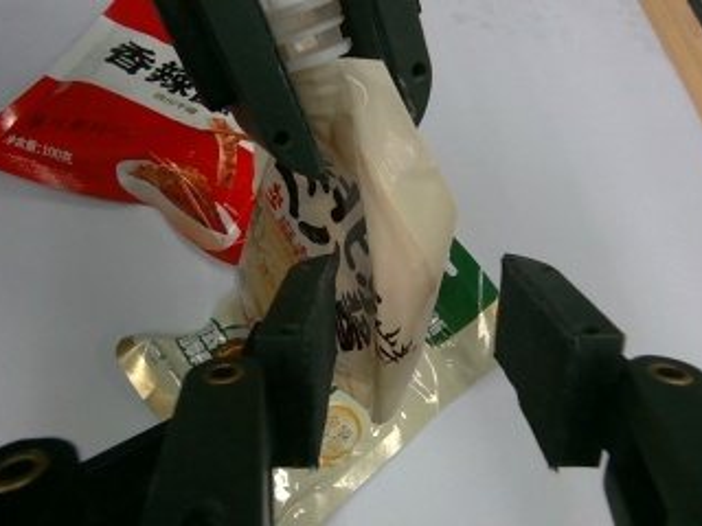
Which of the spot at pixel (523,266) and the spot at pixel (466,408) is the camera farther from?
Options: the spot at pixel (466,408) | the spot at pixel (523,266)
the spot at pixel (466,408)
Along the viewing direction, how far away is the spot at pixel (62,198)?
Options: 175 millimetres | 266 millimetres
266 millimetres
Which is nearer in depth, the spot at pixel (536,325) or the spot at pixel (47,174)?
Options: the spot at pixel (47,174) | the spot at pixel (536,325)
the spot at pixel (536,325)
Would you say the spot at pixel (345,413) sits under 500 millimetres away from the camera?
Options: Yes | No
Yes
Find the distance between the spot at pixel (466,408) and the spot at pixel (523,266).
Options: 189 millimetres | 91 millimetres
189 millimetres
